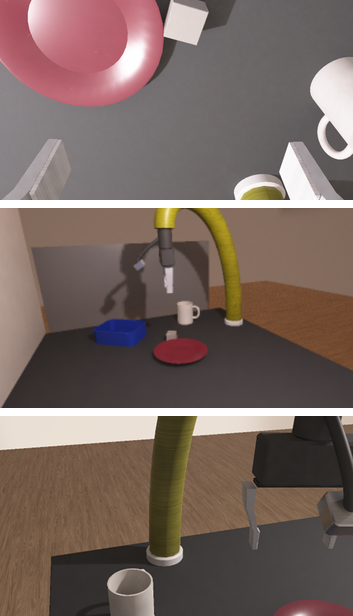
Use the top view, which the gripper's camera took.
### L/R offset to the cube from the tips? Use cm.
0.9 cm right

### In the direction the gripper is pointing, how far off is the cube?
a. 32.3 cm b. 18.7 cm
b

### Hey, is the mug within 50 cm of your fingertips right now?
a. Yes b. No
a

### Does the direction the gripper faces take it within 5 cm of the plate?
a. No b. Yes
a

